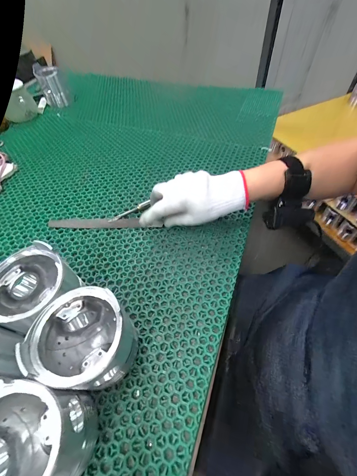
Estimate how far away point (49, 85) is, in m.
0.634
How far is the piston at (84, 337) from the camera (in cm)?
22.8
